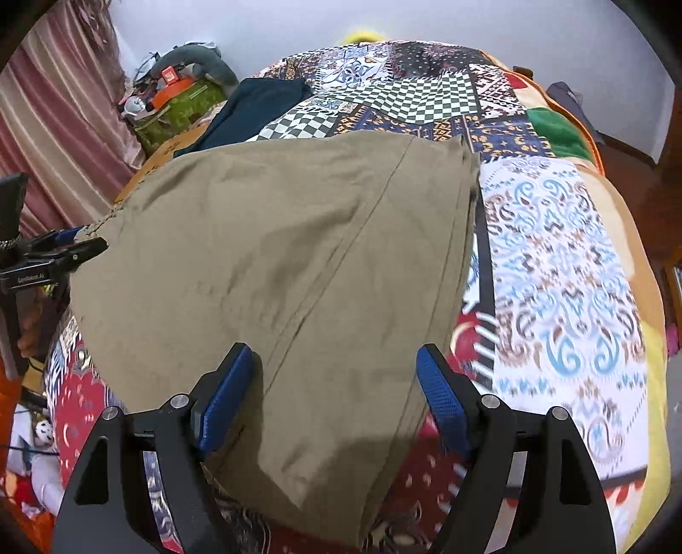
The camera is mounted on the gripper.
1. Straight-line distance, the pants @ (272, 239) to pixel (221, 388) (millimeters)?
101 millimeters.
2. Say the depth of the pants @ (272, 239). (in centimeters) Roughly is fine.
16 centimeters.
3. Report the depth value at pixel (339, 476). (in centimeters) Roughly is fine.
9 centimeters.
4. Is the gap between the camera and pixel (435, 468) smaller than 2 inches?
No.
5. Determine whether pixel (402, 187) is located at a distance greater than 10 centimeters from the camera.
Yes.
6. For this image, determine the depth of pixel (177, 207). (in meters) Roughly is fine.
0.19 meters.
